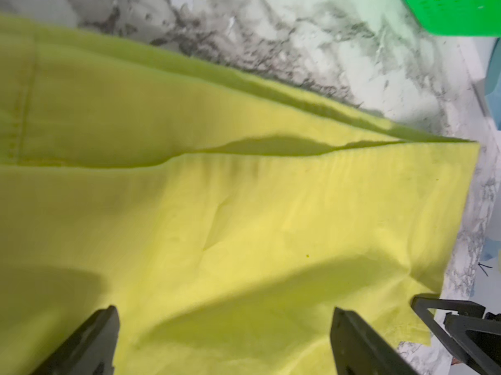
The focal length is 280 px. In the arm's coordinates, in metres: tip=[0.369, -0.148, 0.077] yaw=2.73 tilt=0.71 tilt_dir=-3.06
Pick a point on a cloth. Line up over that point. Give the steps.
Cloth: at (166, 211)
Spot straight below the gripper: (164, 265)
Gap right in the image ≈ 0.000 m
Gap up in the image ≈ 0.026 m
Image right, in the arm's axes = (cos(yaw), sin(yaw)) = (cos(2.73), sin(2.73)) = (-0.916, 0.400)
Image up, in the arm's axes = (-sin(yaw), cos(yaw)) = (-0.400, -0.916)
Move = gap right × image right + gap up × image up = 0.000 × (-0.916, 0.400) + 0.026 × (-0.400, -0.916) = (-0.010, -0.024) m
New position = tip + move = (0.369, -0.148) + (-0.010, -0.024) = (0.359, -0.172) m
Length of the move = √((-0.010)² + (-0.024)²) = 0.026 m
Already lined up (within 0.02 m)? 0.026 ≥ 0.02, so no
